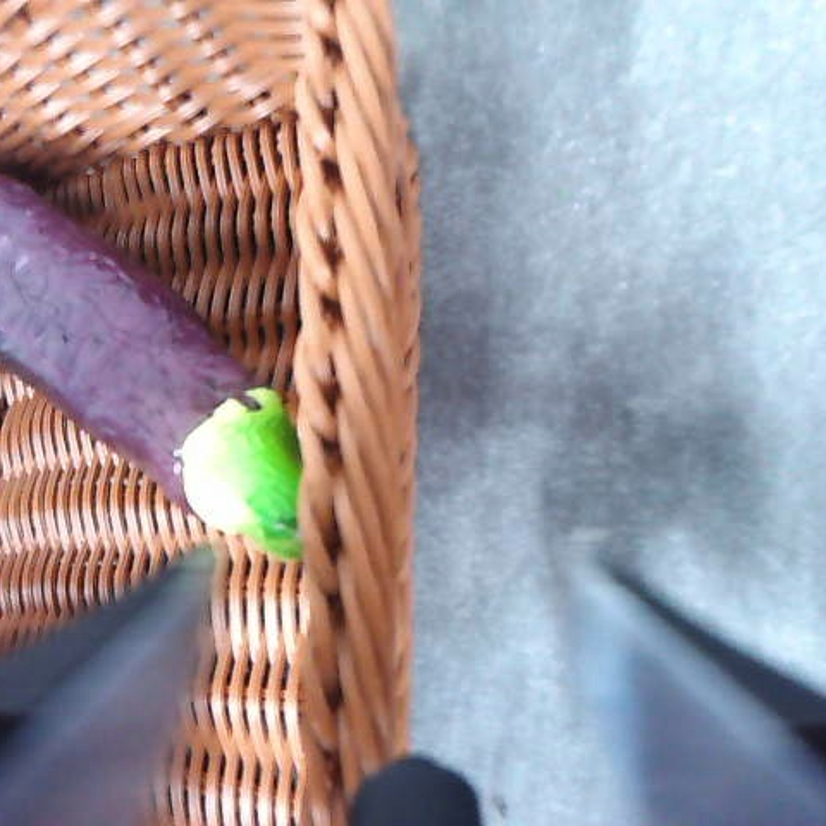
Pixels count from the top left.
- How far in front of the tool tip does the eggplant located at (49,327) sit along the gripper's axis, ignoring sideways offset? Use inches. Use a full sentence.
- The remaining forward travel before the fingers are even with the eggplant located at (49,327) is 1.6 in.
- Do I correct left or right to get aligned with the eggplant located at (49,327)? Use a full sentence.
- From the hand's current position, the eggplant located at (49,327) is to the left.
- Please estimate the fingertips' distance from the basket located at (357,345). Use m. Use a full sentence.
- Distance from the claw tips to the basket located at (357,345) is estimated at 0.044 m.
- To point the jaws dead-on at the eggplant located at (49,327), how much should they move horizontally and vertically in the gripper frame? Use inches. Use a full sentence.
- To line the gripper up with the eggplant located at (49,327) in its own frame, it should move 2.9 in left and 1.2 in up.
